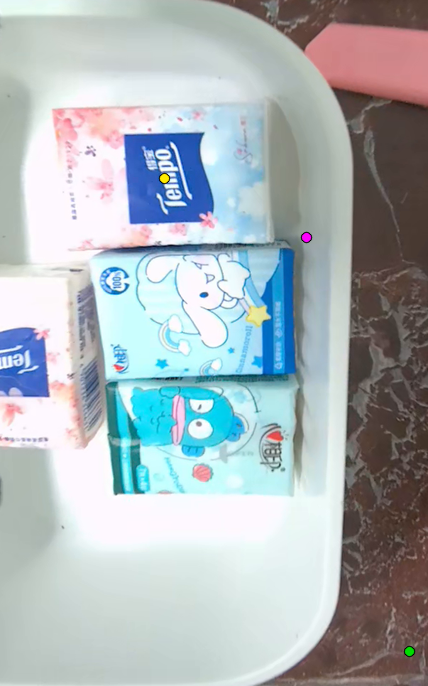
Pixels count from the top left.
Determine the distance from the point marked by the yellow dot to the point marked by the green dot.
About 28 cm apart.
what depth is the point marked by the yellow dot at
17 cm or so.
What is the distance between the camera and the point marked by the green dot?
I'd say 29 cm.
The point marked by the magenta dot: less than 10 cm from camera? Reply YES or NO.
NO
